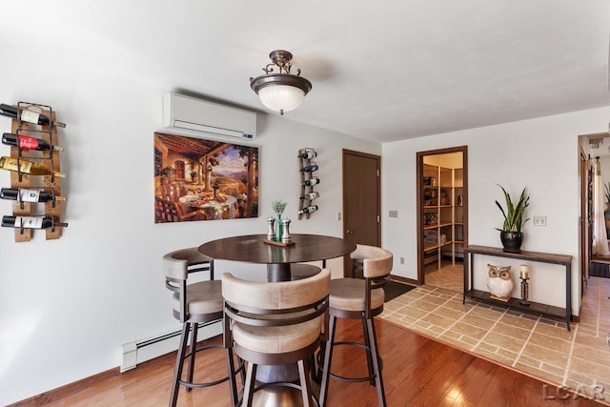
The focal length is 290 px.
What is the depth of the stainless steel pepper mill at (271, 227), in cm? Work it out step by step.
Edges: (271, 217), (271, 240)
Real size ≈ 16.8 cm
Size in pixels = 240 − 217 = 23 px
Depth = focal length × real size / size in pixels = 290 × 16.8 / 23 = 211.8 cm
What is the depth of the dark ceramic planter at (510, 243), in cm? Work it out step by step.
Edges: (500, 237), (523, 237)
Real size ≈ 27.0 cm
Size in pixels = 523 − 500 = 23 px
Depth = focal length × real size / size in pixels = 290 × 27.0 / 23 = 340.4 cm
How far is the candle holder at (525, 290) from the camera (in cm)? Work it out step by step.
Edges: (525, 278), (525, 305)
Real size ≈ 30.7 cm
Size in pixels = 305 − 278 = 27 px
Depth = focal length × real size / size in pixels = 290 × 30.7 / 27 = 329.7 cm
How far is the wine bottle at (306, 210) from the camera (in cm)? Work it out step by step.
Edges: (297, 212), (318, 207)
Real size ≈ 25.9 cm
Size in pixels = √((318 − 297)² + (212 − 207)²) = 22 px
Depth = focal length × real size / size in pixels = 290 × 25.9 / 22 = 341.4 cm
